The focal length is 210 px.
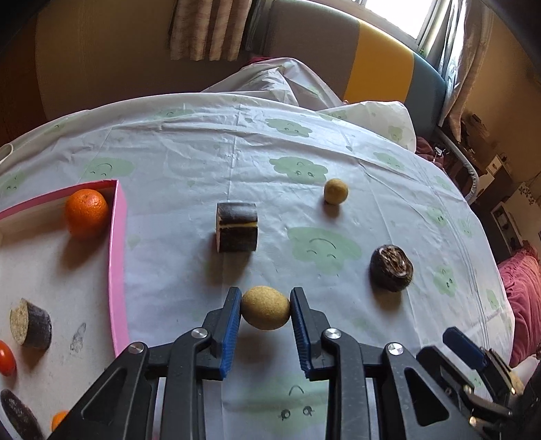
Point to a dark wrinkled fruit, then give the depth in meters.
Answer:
(391, 268), 0.152 meters

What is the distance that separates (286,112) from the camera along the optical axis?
12.41 inches

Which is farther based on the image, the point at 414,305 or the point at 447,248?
the point at 447,248

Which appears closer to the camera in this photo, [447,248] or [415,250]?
[415,250]

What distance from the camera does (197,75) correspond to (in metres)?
0.772

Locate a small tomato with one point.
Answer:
(4, 352)

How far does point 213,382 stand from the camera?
0.093 metres

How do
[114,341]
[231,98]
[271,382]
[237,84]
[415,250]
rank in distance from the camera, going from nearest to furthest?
[114,341] < [271,382] < [415,250] < [231,98] < [237,84]

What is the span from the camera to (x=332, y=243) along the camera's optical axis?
17.8 cm

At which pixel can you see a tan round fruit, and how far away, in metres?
(266, 313), 0.103 metres

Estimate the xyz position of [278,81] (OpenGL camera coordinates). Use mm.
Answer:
(22, 362, -467)

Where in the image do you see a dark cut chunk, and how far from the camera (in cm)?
[236, 226], 12.9 cm

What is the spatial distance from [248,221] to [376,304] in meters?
0.124

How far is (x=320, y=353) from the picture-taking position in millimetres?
68

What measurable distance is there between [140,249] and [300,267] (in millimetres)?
122

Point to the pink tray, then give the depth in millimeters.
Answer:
(117, 257), 111 millimeters

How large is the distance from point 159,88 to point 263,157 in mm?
987

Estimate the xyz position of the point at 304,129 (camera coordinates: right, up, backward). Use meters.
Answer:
(0.051, 0.135, -0.292)

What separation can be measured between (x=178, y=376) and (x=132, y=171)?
0.636 ft

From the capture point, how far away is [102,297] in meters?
0.101

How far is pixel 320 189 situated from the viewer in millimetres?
217

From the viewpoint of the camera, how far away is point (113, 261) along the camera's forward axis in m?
0.100
